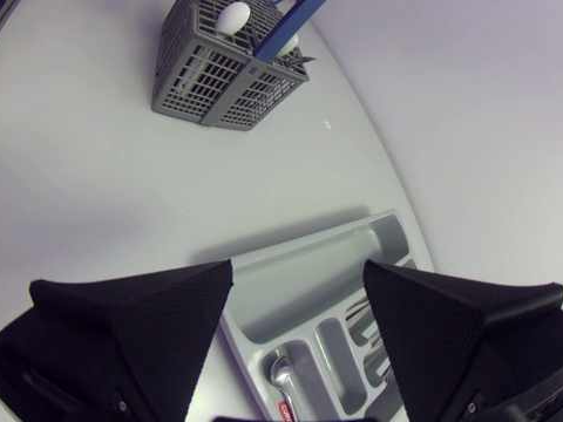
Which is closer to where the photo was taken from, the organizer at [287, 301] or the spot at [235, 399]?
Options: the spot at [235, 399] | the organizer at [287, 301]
the spot at [235, 399]
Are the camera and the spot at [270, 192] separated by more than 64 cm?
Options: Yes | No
No
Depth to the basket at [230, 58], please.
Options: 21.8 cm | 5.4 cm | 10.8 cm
21.8 cm
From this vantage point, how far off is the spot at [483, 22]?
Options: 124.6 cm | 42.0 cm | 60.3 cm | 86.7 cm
42.0 cm
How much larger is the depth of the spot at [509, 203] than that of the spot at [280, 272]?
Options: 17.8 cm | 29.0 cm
17.8 cm
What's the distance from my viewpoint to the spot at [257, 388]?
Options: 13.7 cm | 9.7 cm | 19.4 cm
19.4 cm
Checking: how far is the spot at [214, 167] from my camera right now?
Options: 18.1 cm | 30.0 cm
30.0 cm
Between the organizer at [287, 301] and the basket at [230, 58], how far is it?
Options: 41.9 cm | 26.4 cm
26.4 cm
